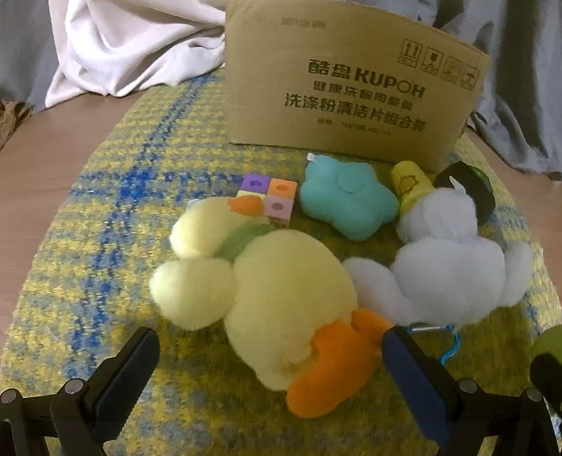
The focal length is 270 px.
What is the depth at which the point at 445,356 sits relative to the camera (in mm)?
137

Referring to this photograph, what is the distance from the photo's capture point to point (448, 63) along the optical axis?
17.0 centimetres

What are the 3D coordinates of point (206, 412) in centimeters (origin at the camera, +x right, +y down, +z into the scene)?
(-3.8, 9.6, 11.5)

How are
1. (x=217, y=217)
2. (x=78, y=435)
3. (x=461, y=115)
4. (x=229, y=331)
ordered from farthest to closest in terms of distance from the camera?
(x=461, y=115)
(x=217, y=217)
(x=229, y=331)
(x=78, y=435)

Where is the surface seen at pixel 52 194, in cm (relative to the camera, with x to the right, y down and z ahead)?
(-24.1, -4.3, 21.5)

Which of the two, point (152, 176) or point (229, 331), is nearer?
point (229, 331)

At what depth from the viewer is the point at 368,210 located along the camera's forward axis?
7.41 inches

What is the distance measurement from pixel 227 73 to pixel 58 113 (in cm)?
40.0

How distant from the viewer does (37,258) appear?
6.24 inches

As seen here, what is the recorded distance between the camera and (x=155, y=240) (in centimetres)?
18.2

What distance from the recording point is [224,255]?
121mm

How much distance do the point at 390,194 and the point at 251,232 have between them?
5.00 inches

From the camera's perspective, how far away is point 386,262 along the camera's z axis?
7.38 inches

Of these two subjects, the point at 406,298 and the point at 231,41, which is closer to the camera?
the point at 406,298

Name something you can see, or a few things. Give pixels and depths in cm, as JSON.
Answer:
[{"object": "white plush toy", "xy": [447, 270], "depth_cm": 13.2}, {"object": "teal star cushion", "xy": [345, 202], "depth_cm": 19.0}, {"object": "yellow cup", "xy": [407, 184], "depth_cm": 20.7}, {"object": "yellow plush duck", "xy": [265, 286], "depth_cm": 10.3}, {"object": "cardboard box", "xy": [345, 87], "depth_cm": 20.6}, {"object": "yellow-blue mat", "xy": [95, 238], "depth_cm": 17.8}]

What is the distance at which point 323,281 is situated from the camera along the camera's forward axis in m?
0.11

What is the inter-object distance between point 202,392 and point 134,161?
22.2 cm

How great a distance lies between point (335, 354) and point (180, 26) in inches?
19.50
